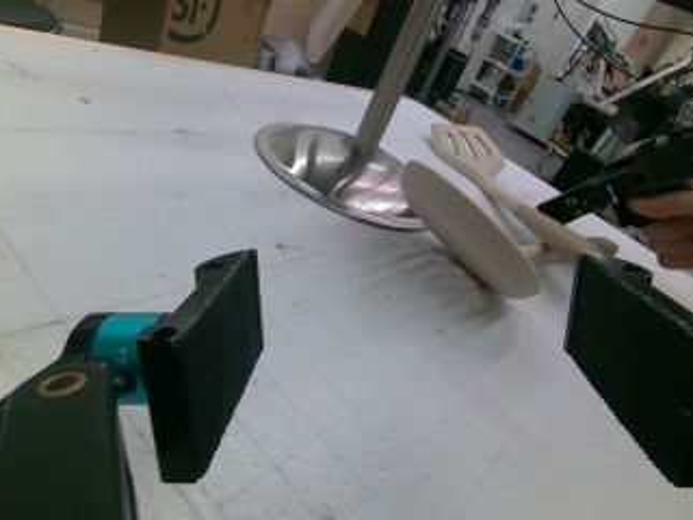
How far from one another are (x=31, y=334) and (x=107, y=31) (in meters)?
1.870

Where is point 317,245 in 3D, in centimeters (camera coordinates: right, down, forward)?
(-1.5, -0.8, 25.4)

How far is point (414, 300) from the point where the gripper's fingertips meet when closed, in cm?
13.8

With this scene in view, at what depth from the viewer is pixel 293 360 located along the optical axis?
0.180 meters

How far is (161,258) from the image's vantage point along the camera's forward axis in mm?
197

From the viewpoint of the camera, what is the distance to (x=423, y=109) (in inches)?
26.76

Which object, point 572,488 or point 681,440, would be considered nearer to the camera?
point 681,440

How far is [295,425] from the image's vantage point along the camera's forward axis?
157 millimetres

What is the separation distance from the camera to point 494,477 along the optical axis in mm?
172

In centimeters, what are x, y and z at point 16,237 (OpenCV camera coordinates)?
(-12.0, -0.8, 17.6)

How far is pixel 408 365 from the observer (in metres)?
0.204

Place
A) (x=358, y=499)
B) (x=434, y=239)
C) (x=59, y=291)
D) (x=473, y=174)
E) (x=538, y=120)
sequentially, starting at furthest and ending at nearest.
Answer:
(x=538, y=120) > (x=473, y=174) > (x=434, y=239) > (x=59, y=291) > (x=358, y=499)

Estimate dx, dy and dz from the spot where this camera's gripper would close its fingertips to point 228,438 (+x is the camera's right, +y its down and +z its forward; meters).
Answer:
(-0.051, 0.047, 0.031)

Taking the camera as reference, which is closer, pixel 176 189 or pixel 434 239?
pixel 176 189

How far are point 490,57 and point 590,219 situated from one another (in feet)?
13.971

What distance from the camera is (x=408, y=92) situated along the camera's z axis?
3461 millimetres

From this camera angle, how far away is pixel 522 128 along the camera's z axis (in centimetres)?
419.9

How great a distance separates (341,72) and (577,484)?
9.381 feet

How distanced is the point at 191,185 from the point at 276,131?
0.385 ft

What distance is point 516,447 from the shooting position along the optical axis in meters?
0.188

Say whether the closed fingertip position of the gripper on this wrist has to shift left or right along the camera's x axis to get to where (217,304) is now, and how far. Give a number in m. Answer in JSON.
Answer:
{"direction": "left", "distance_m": 0.037}

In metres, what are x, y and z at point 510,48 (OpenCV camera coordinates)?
(1.483, -1.913, 4.166)

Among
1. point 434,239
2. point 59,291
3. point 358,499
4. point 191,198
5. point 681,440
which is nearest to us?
point 681,440

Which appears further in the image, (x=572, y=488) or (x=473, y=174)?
(x=473, y=174)

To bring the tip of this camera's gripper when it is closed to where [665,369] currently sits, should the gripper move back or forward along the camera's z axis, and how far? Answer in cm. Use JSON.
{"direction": "back", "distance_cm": 4.1}

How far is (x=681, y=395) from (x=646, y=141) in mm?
370
